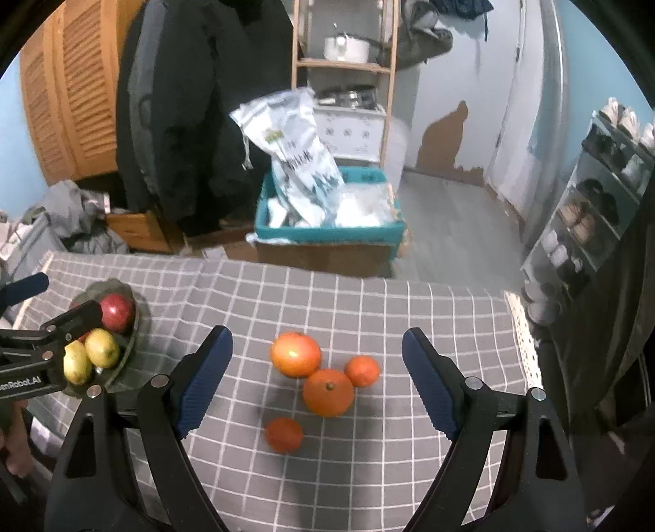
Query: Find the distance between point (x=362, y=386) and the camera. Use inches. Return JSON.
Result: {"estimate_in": 11.6}
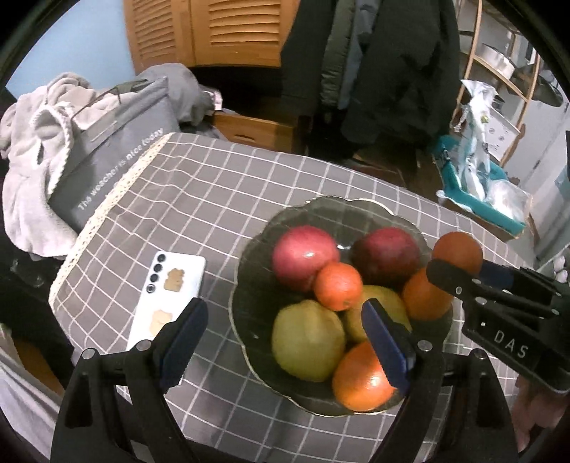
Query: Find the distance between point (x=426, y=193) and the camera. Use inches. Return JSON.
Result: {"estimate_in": 20.1}
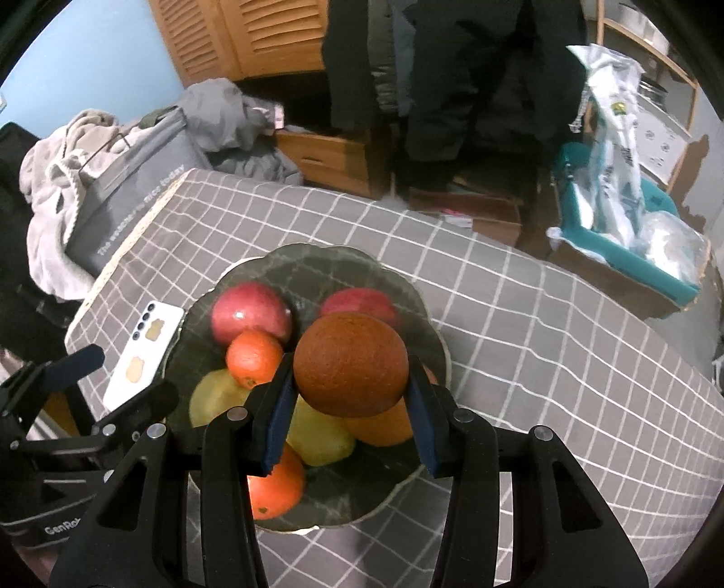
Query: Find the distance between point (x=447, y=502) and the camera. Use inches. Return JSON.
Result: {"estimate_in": 5.8}
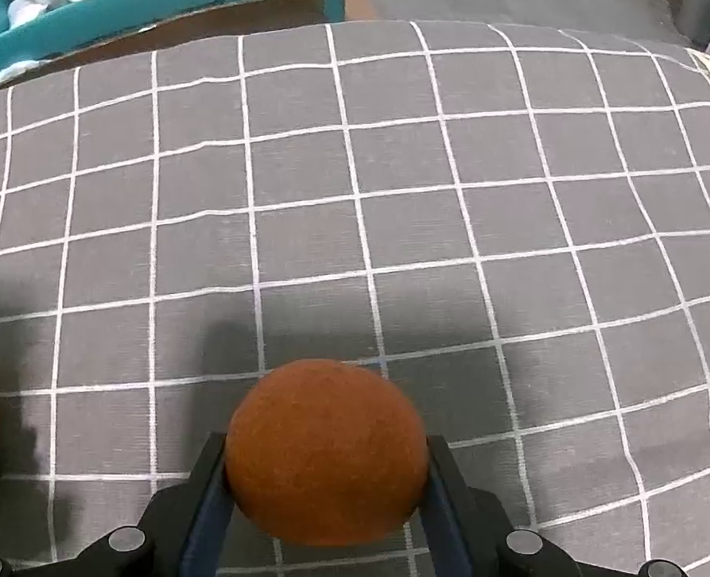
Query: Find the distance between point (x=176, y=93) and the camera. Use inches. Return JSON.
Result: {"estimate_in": 7.6}
